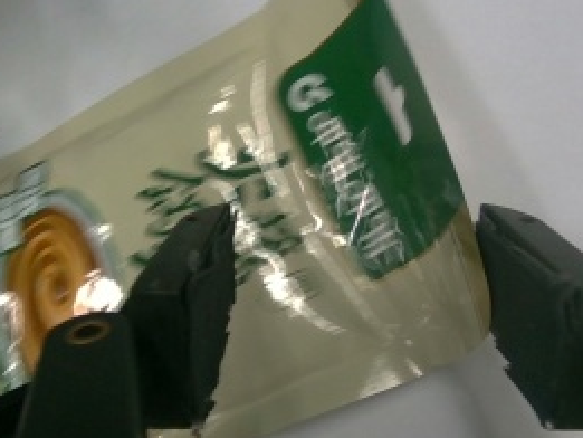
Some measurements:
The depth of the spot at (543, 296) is 7 centimeters.
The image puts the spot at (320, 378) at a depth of 13 centimeters.
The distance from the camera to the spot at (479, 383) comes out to 13 centimeters.
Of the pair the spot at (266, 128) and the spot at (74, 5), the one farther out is the spot at (74, 5).
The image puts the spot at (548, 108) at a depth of 14 centimeters.
